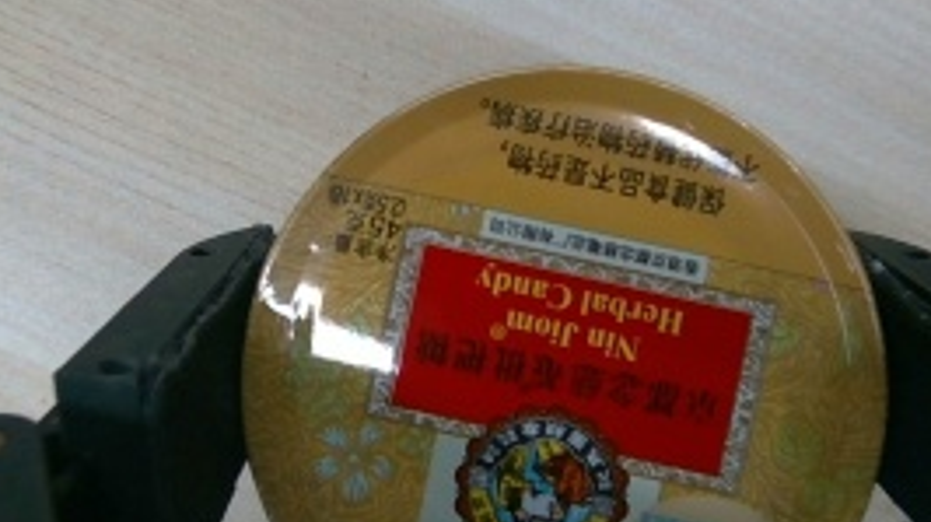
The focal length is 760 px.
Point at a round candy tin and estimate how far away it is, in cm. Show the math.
Position in the image: (561, 394)
Edges: (246, 359), (880, 359)
Apparent size = 880 - 246 = 634 px
True size ≈ 5.8 cm
Depth = focal length * true size / apparent size = 760 * 5.8 / 634 = 7.0 cm
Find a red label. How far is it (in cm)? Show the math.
Position in the image: (530, 338)
Edges: (410, 325), (732, 394)
Apparent size = sqrt((732 - 410)^2 + (394 - 325)^2) = 329 px
True size ≈ 2.9 cm
Depth = focal length * true size / apparent size = 760 * 2.9 / 329 = 6.7 cm
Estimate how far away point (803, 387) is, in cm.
6.8
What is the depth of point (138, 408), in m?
0.062
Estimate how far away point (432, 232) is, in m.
0.067
